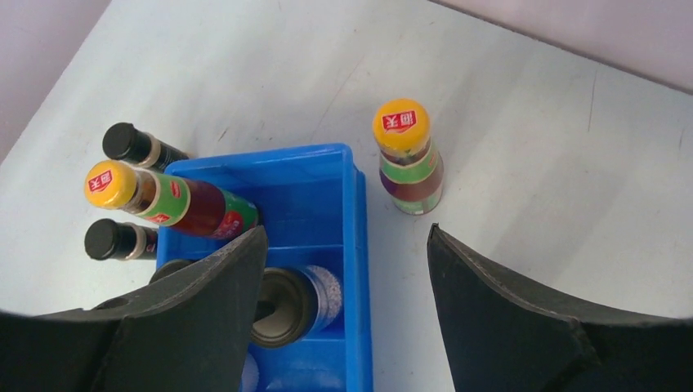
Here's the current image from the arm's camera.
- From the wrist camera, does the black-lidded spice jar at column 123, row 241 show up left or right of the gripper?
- left
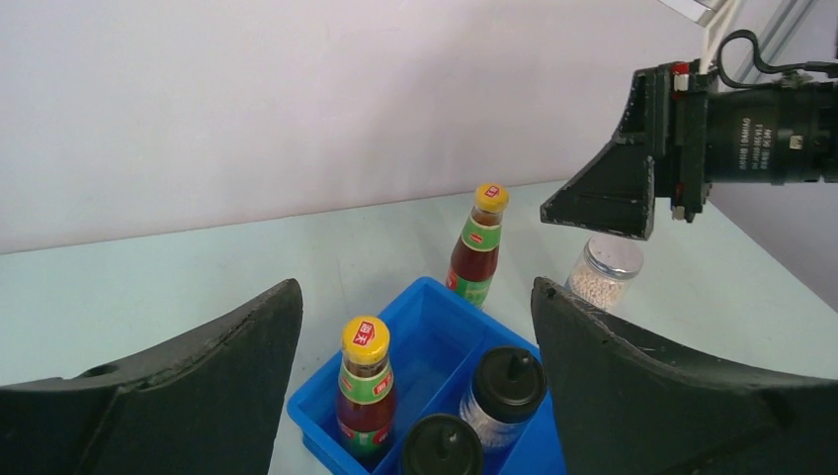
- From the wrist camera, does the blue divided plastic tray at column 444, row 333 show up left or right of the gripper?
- right
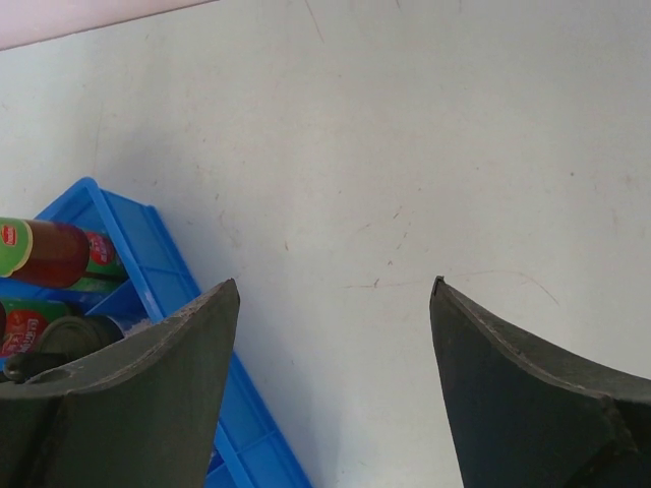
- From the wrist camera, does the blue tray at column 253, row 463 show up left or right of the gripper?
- left
